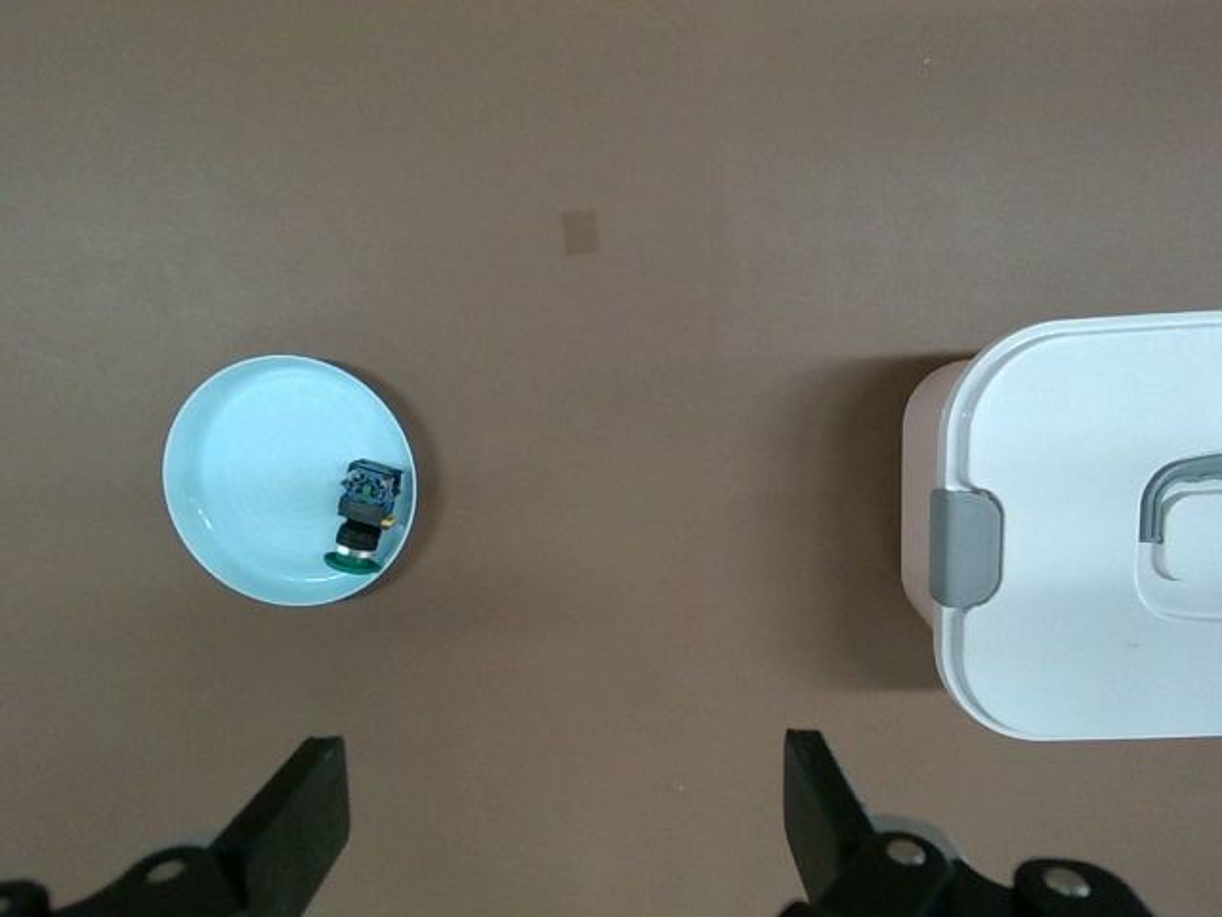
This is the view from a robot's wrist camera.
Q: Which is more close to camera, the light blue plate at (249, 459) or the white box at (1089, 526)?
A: the white box
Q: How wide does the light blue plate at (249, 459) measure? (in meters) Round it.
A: approx. 0.19 m
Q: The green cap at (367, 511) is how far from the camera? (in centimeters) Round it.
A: approx. 52 cm
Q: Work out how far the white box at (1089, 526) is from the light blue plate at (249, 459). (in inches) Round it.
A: approx. 22 in
